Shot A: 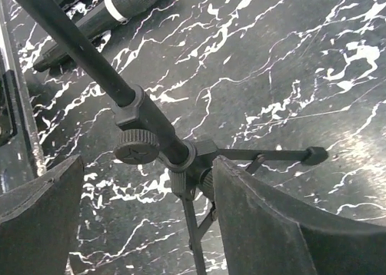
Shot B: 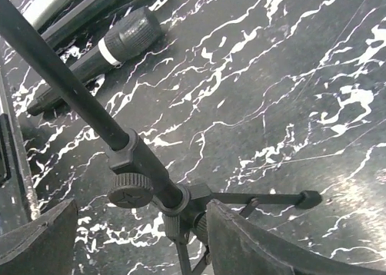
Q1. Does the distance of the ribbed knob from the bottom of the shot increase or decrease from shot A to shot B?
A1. Decrease.

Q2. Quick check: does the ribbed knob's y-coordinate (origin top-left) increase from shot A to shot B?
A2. Yes.

